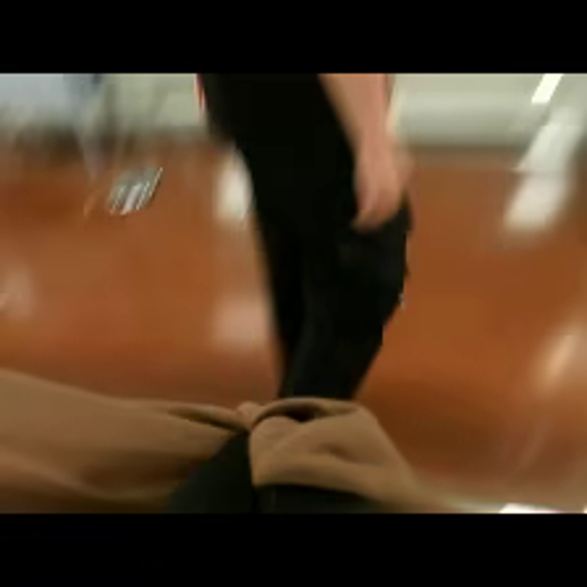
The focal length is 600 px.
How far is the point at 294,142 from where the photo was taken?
1.053 feet

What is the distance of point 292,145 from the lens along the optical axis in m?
0.322

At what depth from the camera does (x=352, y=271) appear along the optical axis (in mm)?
337

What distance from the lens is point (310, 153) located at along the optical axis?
321mm

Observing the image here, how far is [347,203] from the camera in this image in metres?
0.325

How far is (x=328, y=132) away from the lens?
1.037ft

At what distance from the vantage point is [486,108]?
851 millimetres

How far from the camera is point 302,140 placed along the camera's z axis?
1.048 feet

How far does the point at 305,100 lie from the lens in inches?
12.32
